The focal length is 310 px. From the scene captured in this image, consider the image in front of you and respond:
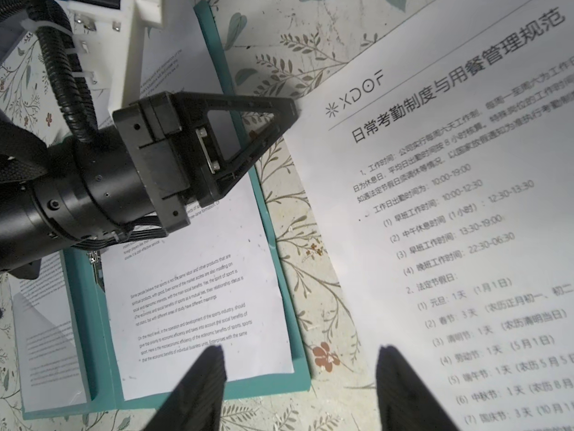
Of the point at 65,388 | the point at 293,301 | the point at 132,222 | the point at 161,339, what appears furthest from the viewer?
the point at 65,388

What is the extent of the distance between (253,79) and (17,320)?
0.505 meters

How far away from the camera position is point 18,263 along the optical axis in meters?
0.189

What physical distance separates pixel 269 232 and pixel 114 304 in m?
0.216

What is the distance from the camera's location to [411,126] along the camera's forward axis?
181 mm

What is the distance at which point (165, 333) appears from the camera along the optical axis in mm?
310

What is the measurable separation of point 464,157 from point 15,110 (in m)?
0.617

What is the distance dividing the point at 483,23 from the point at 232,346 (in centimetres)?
27.0

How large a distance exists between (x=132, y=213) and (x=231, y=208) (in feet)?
0.270

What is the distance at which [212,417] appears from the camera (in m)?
0.089

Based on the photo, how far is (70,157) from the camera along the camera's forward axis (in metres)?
0.177

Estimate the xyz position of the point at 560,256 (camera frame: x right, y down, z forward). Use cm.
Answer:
(13.5, 1.9, 14.8)

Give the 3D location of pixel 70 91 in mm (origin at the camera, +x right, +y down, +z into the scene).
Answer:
(-112, -61, 162)

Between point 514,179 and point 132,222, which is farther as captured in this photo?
point 132,222

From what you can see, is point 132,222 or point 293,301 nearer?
point 132,222

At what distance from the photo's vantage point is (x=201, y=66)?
266 millimetres

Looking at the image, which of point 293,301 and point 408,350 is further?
point 293,301

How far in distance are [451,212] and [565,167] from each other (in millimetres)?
56

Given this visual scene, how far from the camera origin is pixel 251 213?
0.816 feet

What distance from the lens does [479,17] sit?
0.518 ft

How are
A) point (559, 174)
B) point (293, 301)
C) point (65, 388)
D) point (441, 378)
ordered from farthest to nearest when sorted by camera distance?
point (65, 388) > point (293, 301) > point (441, 378) > point (559, 174)

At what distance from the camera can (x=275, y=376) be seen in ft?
0.799

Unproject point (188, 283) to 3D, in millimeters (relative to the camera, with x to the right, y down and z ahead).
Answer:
(-88, 56, 292)
